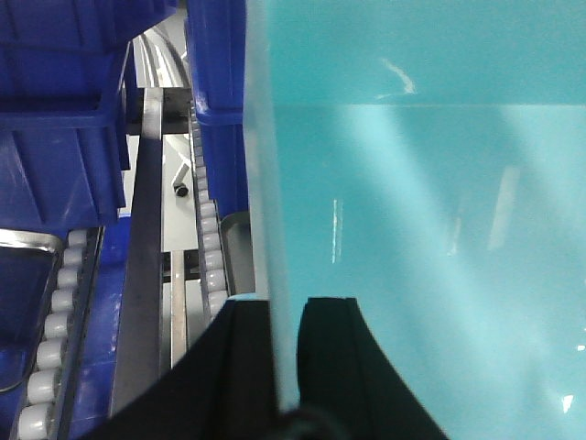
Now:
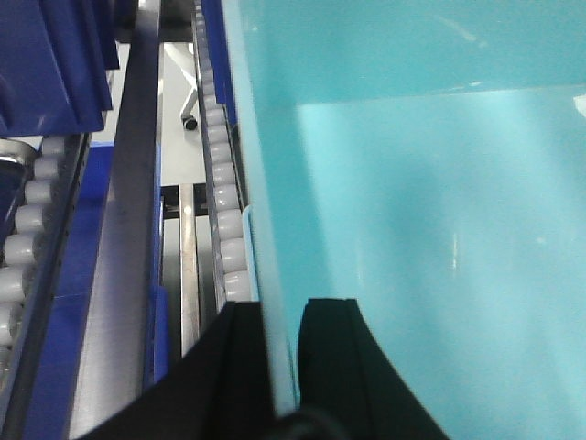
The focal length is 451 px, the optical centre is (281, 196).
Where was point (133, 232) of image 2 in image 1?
[146, 312]
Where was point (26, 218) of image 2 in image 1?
[59, 300]
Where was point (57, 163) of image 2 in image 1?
[81, 252]
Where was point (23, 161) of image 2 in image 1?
[52, 250]
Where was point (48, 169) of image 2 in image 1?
[74, 257]
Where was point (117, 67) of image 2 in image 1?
[129, 168]
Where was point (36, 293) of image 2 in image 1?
[70, 362]
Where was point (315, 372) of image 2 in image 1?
on the gripper
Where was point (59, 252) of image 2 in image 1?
[84, 327]
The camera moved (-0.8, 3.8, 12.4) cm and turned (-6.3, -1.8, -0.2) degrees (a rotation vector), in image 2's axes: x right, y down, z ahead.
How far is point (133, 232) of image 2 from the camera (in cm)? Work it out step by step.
Same point in image 1: (146, 312)
Lens distortion: small
Corrected for the turn = (146, 312) rotated by (6.3, 1.8, 0.2) degrees = (164, 259)
Shift in x = 164 - 133 = 31 px
Pixels from centre = 164 - 281 = -117 px
Depth = (focal length * move right - pixels from centre * move ahead) / shift = (451 * (-0.8) - (-117) * 12.4) / 31 = (-360.8 - (-1450.8)) / 31 = 1090 / 31 = 35.2 cm
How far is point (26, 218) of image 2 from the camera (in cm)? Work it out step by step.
Same point in image 1: (59, 300)
Lens distortion: small
Corrected for the turn = (59, 300) rotated by (6.3, 1.8, 0.2) degrees = (80, 247)
Shift in x = 80 - 26 = 54 px
Pixels from centre = 80 - 281 = -201 px
Depth = (focal length * move right - pixels from centre * move ahead) / shift = (451 * (-0.8) - (-201) * 12.4) / 54 = (-360.8 - (-2492.4)) / 54 = 2131.6 / 54 = 39.5 cm
